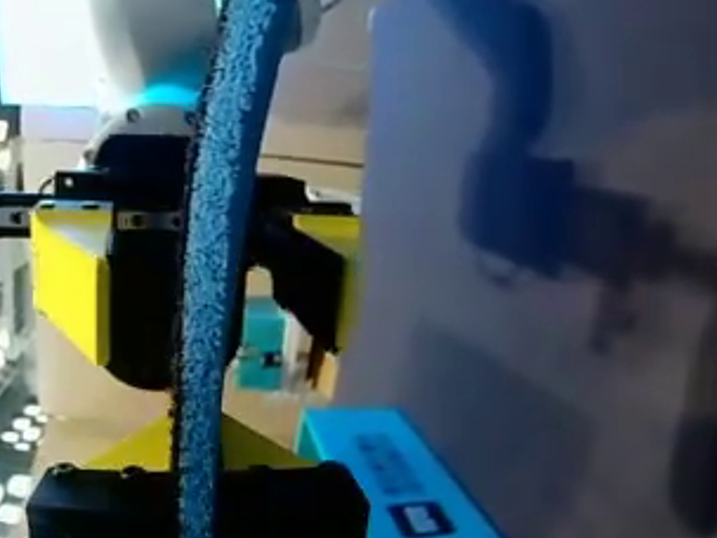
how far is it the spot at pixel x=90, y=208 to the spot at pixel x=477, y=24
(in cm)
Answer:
52.2
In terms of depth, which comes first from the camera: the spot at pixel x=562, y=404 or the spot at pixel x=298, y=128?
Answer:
spot at pixel x=562, y=404
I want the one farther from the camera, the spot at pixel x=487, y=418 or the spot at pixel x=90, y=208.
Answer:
spot at pixel x=487, y=418
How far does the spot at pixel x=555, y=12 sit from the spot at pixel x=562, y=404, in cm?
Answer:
33.6
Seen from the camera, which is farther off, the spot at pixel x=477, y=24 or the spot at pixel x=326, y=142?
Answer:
spot at pixel x=326, y=142
